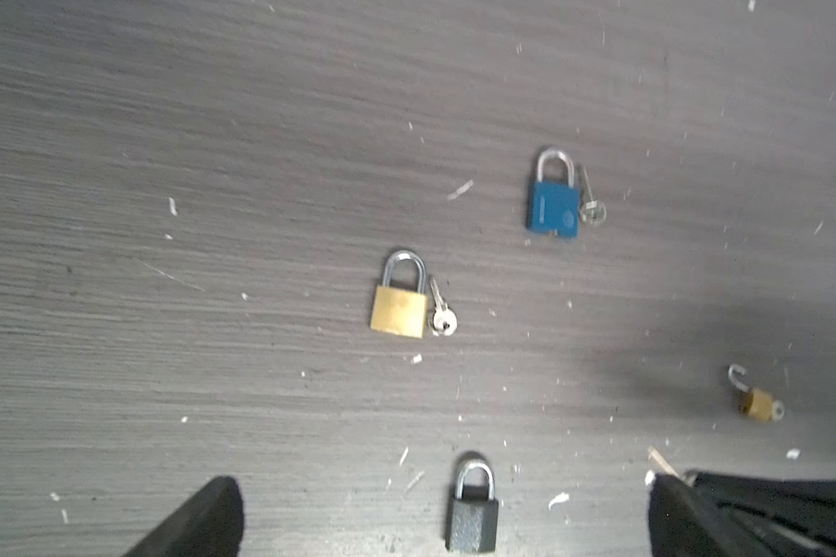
Let me know the depth of the black padlock located at x=472, y=519. Tell me briefly.
Approximately 26.4 centimetres.

How far is the fingertip position from the brass padlock located at x=398, y=310? Tell me briefly.
The brass padlock located at x=398, y=310 is 18.3 centimetres away.

State the lateral offset of the black padlock located at x=472, y=519 with respect to the gripper tips. Tell me briefly.
I'd say 2.2 centimetres to the right.

The blue padlock located at x=553, y=209, the loose silver key located at x=442, y=317: which is nearer to the fingertips? Tell me briefly.
the loose silver key

I want to point straight at the black padlock located at x=472, y=519. In my camera view, up or down? Tell me briefly.
The answer is down.

